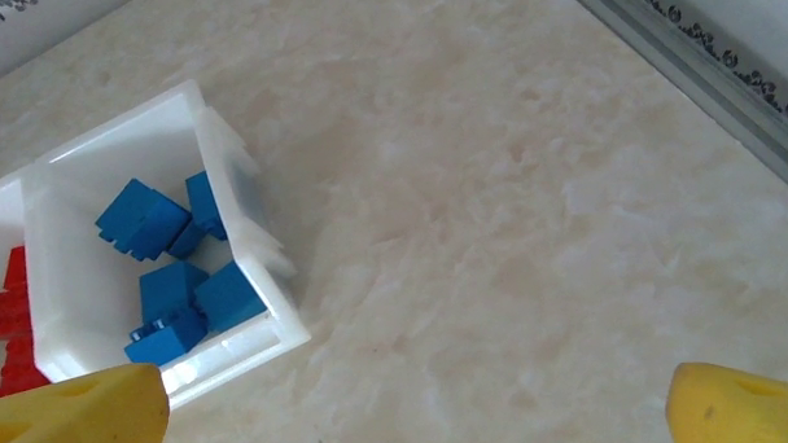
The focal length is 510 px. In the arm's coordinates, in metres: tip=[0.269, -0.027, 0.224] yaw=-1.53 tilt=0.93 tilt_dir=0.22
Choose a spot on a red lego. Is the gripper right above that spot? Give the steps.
Red lego: pixel (16, 272)
Spot straight below the gripper: (505, 428)
Error right in the image ≈ -0.339 m
Error up in the image ≈ 0.105 m
Image right, in the arm's axes = (cos(yaw), sin(yaw)) = (cos(-1.53), sin(-1.53)) = (0.041, -0.999)
Image up, in the arm's axes = (-sin(yaw), cos(yaw)) = (0.999, 0.041)
Move = error right × image right + error up × image up = -0.339 × (0.041, -0.999) + 0.105 × (0.999, 0.041) = (0.091, 0.343) m
Target = tip + move = (0.269, -0.027) + (0.091, 0.343) = (0.360, 0.316) m
Length of the move = √(0.091² + 0.343²) = 0.355 m
Lined up (within 0.02 m)? 0.355 ≥ 0.02, so no
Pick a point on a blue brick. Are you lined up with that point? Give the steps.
Blue brick: pixel (169, 288)
Spot straight below the gripper: (505, 428)
Error right in the image ≈ -0.203 m
Error up in the image ≈ 0.082 m
Image right, in the arm's axes = (cos(yaw), sin(yaw)) = (cos(-1.53), sin(-1.53)) = (0.041, -0.999)
Image up, in the arm's axes = (-sin(yaw), cos(yaw)) = (0.999, 0.041)
Move = error right × image right + error up × image up = -0.203 × (0.041, -0.999) + 0.082 × (0.999, 0.041) = (0.074, 0.206) m
Target = tip + move = (0.269, -0.027) + (0.074, 0.206) = (0.343, 0.179) m
Length of the move = √(0.074² + 0.206²) = 0.219 m
Lined up (within 0.02 m)? 0.219 ≥ 0.02, so no
